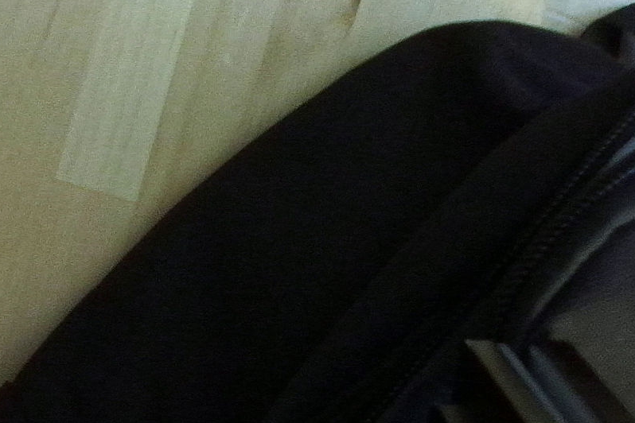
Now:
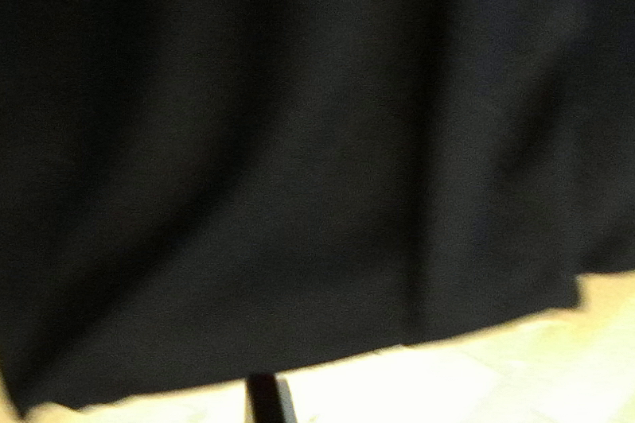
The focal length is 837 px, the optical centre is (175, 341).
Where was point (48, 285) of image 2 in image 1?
out of view
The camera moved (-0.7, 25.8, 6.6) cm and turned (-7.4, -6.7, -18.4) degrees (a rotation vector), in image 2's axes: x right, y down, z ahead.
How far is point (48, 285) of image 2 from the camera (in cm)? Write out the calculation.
In image 1: out of view, so can't triangulate
Estimated depth ≈ 23.2 cm
